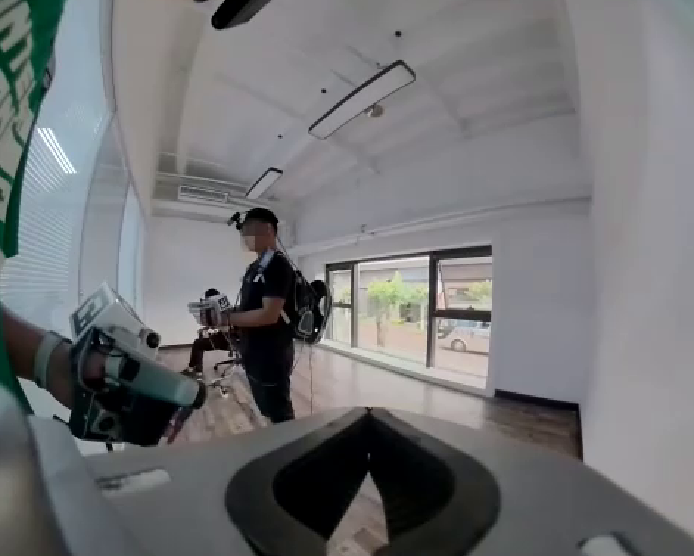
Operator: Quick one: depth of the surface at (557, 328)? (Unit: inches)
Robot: 62.3
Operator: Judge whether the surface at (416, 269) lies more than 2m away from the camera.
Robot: Yes
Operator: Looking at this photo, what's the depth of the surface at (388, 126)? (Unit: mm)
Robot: 2592
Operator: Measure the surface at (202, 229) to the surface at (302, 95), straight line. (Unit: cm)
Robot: 329.2
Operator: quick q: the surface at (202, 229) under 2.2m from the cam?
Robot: No
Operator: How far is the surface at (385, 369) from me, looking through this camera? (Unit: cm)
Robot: 329.1
